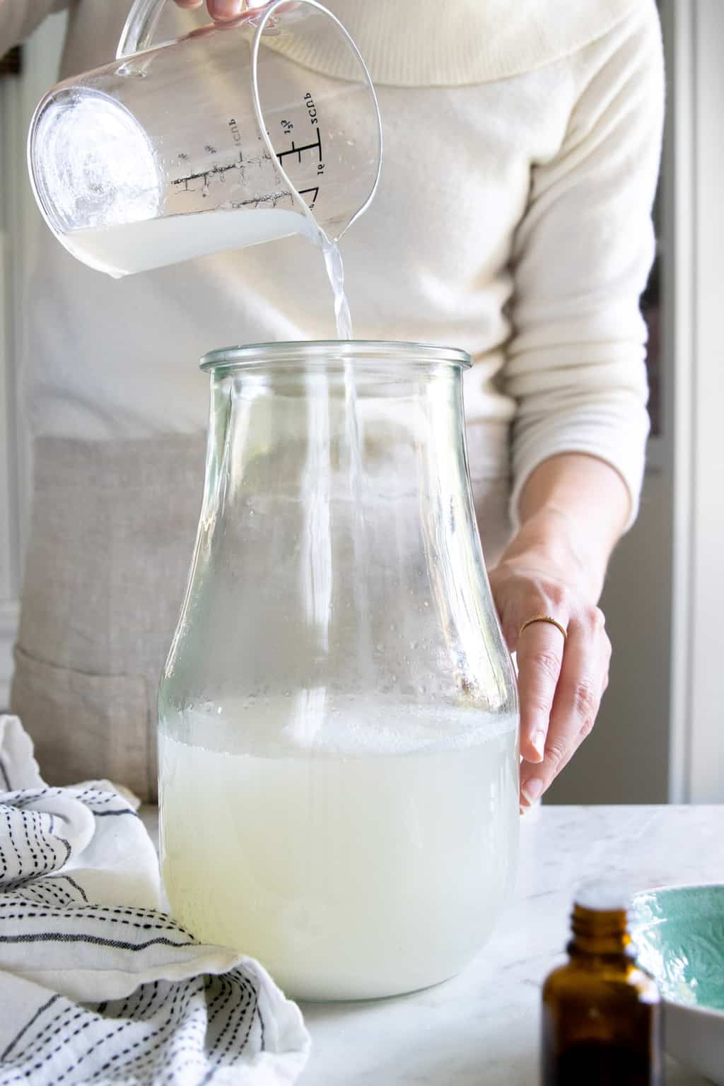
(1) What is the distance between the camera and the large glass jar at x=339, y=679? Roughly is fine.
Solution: 711mm.
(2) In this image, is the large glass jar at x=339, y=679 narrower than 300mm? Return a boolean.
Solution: True
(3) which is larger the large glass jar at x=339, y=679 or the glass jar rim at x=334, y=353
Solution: The large glass jar.
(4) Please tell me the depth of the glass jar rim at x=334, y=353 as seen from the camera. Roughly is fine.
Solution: 718mm.
